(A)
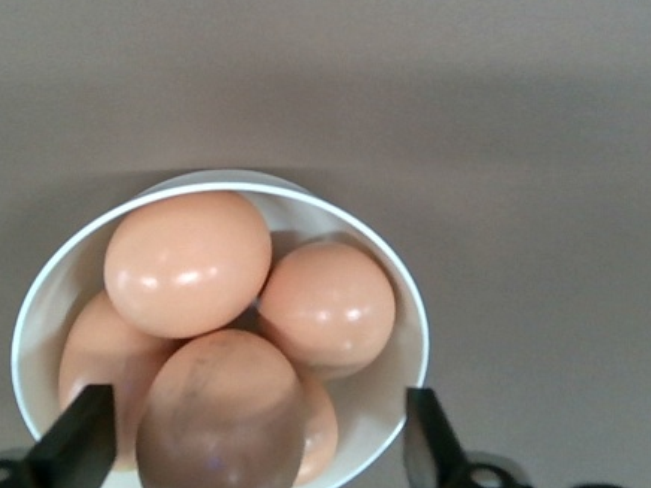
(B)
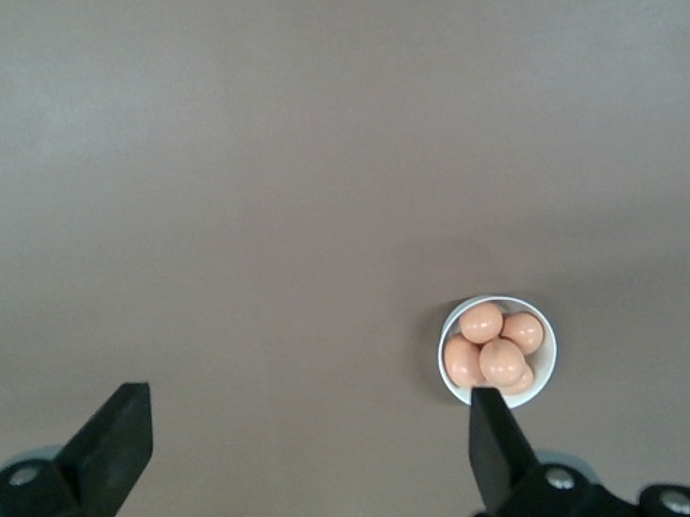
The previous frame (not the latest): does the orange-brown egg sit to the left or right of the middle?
left
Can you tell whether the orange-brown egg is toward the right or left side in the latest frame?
right
